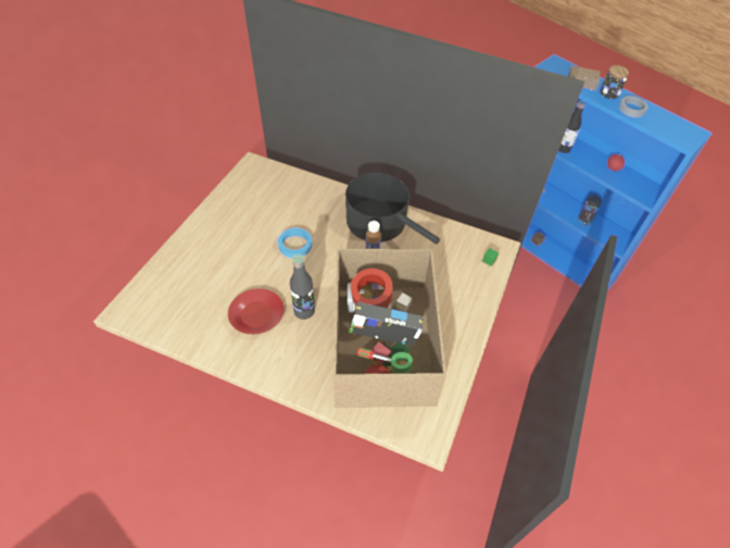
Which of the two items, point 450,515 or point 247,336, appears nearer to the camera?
point 247,336

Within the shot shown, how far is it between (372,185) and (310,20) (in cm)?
51.9

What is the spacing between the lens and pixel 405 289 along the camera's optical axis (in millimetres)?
1585

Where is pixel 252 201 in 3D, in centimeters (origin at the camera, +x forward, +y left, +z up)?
(179.4, 36.7, 23.7)

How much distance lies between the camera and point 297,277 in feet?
4.555

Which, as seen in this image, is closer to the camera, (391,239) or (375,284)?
(375,284)

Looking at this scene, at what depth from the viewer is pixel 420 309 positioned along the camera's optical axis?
1543 millimetres

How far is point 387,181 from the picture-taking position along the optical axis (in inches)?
68.60

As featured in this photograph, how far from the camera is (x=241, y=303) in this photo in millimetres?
1535

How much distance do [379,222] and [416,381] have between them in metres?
0.556

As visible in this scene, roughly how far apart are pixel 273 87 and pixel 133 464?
4.710ft

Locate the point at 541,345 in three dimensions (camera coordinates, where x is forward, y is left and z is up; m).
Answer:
(2.350, -0.787, -0.317)

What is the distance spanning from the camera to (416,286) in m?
1.587

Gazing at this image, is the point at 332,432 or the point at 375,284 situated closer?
the point at 375,284

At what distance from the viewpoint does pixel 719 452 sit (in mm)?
2061

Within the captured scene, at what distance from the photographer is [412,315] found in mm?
1318

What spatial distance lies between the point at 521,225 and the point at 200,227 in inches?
41.64

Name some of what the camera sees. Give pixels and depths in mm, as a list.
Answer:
- plate [255, 311]: 1527 mm
- bottle [301, 289]: 1408 mm
